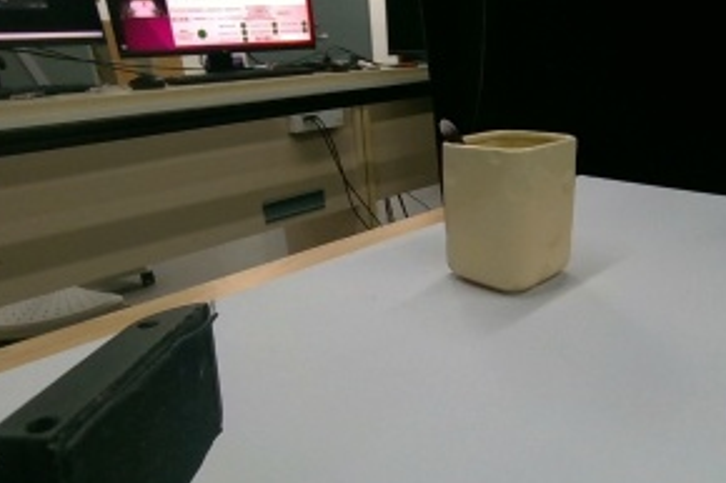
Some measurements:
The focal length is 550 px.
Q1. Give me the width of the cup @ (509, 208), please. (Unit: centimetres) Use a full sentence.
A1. The estimated width of the cup @ (509, 208) is 9.7 cm.

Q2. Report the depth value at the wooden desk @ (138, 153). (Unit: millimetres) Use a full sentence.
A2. The z-distance from the camera to the wooden desk @ (138, 153) is 1307 mm.

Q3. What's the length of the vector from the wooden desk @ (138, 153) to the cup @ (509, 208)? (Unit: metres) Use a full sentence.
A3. The wooden desk @ (138, 153) and the cup @ (509, 208) sit about 1.214 m from each other.

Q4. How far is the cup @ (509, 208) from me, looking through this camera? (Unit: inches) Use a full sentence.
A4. The camera is separated from the cup @ (509, 208) by 15.0 in.

